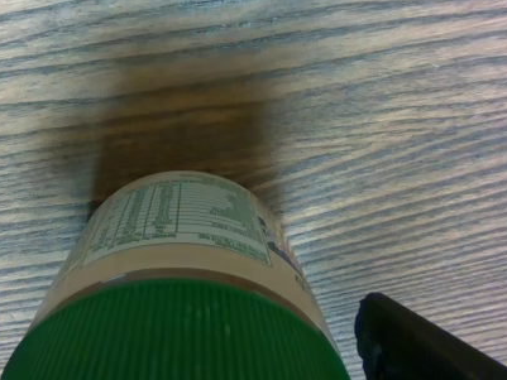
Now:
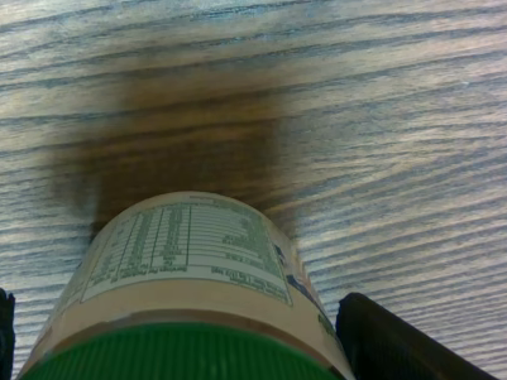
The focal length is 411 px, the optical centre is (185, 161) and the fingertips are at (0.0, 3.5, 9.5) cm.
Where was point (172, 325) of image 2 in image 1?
[162, 280]
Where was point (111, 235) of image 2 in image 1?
[108, 211]
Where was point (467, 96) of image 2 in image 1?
[438, 78]
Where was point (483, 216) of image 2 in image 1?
[454, 191]
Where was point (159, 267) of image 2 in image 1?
[152, 234]
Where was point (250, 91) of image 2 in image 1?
[236, 75]
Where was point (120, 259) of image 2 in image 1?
[116, 229]
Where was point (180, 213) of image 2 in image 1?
[170, 190]
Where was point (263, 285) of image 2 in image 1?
[245, 249]
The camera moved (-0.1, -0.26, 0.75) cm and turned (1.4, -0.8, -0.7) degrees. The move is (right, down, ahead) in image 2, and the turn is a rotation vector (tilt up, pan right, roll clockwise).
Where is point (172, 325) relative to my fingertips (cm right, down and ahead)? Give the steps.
Match in image 1: (162, 280)
Lens distortion: small
With the camera's turn undone = (162, 280) rotated by (-1.4, 0.8, 0.7) degrees = (166, 291)
Disparity in y = 291 - 325 = -34 px
Pixels from centre = 291 - 161 = 130 px
Depth = (focal length * move down - pixels from centre * move ahead) / disparity = (411 * (-0.26) - 130 * 0.75) / (-34) = (-106.86 - 97.5) / (-34) = -204.36 / (-34) = 6.0 cm
Right of the camera = (x - centre x) * depth / focal length = (172 - 185) * 6.0 / 411 = -0.2 cm
Down from the camera = (y - centre y) * depth / focal length = (325 - 161) * 6.0 / 411 = 2.4 cm
Offset = (right, down, depth) - fingertips = (-0.2, 2.4, 6.0) - (0.0, 3.5, 9.5) = (-0.2, -1.1, -3.5) cm
Would the fingertips close on that exact spot? no
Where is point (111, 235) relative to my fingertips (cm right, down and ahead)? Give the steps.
Match in image 1: (108, 211)
Lens distortion: small
With the camera's turn undone = (108, 211) rotated by (-1.4, 0.8, 0.7) degrees = (113, 220)
Disparity in y = 220 - 235 = -15 px
Pixels from centre = 220 - 161 = 59 px
Depth = (focal length * move down - pixels from centre * move ahead) / disparity = (411 * (-0.26) - 59 * 0.75) / (-15) = (-106.86 - 44.25) / (-15) = -151.11 / (-15) = 10.1 cm
Right of the camera = (x - centre x) * depth / focal length = (111 - 185) * 10.1 / 411 = -1.8 cm
Down from the camera = (y - centre y) * depth / focal length = (235 - 161) * 10.1 / 411 = 1.8 cm
Offset = (right, down, depth) - fingertips = (-1.8, 1.8, 10.1) - (0.0, 3.5, 9.5) = (-1.8, -1.7, 0.6) cm
Would the fingertips close on that exact spot? maybe
